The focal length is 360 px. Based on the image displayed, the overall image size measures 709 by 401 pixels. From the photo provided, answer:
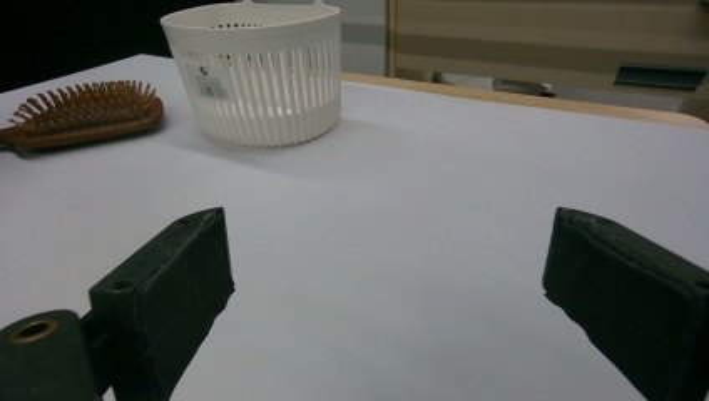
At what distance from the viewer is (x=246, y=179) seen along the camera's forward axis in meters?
0.283

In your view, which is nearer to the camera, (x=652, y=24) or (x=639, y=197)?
(x=639, y=197)

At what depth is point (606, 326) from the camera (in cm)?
7.7

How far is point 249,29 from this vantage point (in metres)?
0.257

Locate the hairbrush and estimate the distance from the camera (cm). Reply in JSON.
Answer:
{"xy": [82, 114], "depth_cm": 34.7}

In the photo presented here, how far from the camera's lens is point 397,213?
0.240 meters

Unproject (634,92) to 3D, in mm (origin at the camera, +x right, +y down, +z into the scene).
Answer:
(922, -353, 1183)

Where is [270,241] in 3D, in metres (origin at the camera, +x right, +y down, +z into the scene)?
(-0.051, 0.025, 0.223)

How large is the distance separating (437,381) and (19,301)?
216mm

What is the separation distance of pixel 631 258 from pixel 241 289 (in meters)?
0.171

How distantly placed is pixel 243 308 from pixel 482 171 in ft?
0.643

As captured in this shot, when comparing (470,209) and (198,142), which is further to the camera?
(198,142)

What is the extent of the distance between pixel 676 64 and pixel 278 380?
4.812 ft

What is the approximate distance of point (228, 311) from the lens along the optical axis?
0.181 m

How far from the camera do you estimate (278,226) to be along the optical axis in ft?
0.769

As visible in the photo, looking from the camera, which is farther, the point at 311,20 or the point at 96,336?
the point at 311,20

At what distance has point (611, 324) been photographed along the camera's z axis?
2.96 inches

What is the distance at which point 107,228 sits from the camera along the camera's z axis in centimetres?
23.9
